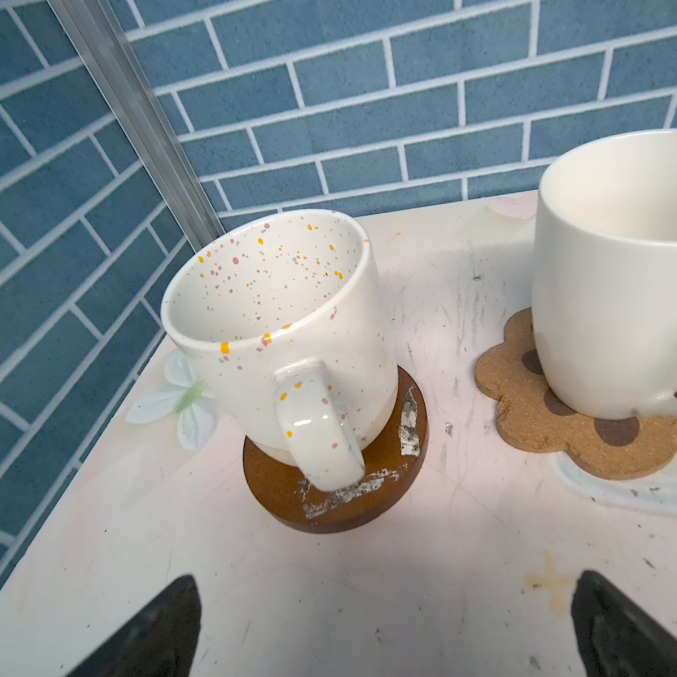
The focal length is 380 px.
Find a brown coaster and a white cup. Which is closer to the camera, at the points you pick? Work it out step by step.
Brown coaster: pixel (621, 449), depth ≈ 18.3 cm
White cup: pixel (306, 377), depth ≈ 12.4 cm
Depths: 12.4 < 18.3
Answer: white cup
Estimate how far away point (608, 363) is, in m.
0.152
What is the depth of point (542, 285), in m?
0.160
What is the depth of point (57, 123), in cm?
32.2
